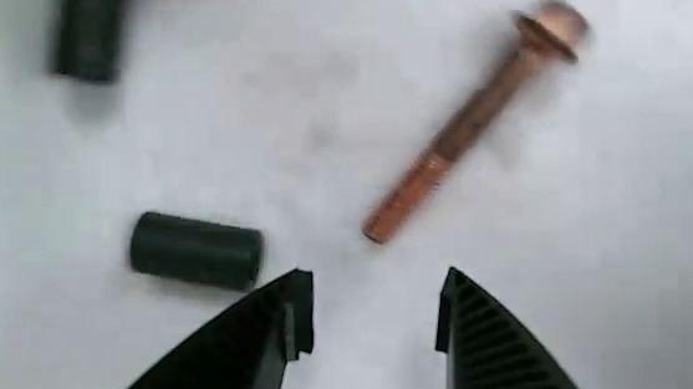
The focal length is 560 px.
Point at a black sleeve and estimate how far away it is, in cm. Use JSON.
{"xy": [197, 250], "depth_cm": 15.6}
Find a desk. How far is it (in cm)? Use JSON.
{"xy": [638, 221], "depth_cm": 15.3}
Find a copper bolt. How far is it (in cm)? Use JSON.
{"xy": [474, 119], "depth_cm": 15.1}
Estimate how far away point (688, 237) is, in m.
0.151
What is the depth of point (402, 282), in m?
0.165
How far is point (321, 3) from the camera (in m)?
0.159
